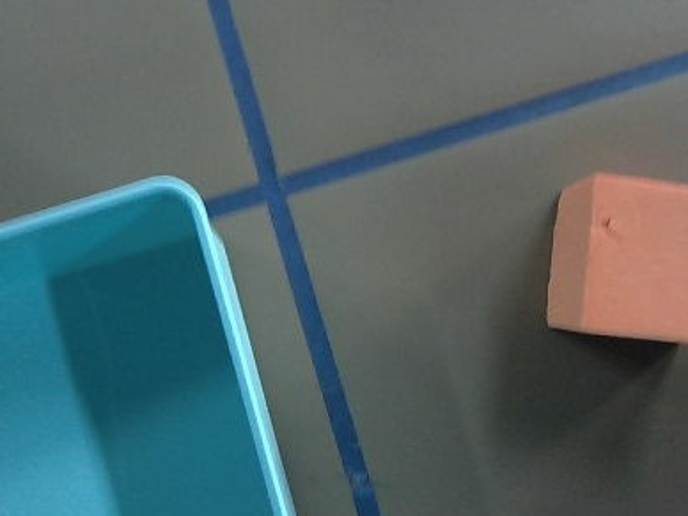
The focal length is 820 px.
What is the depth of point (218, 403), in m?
0.37
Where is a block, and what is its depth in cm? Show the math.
Position in the image: (651, 252)
Endpoints: (642, 337), (659, 182)
Size in the image = √((659 − 642)² + (337 − 182)²) = 156 px
True size ≈ 6.2 cm
Depth = focal length × true size ÷ size in the image = 820 × 6.2 ÷ 156 = 32.6 cm
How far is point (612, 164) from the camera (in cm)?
38.9
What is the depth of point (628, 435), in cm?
37.6
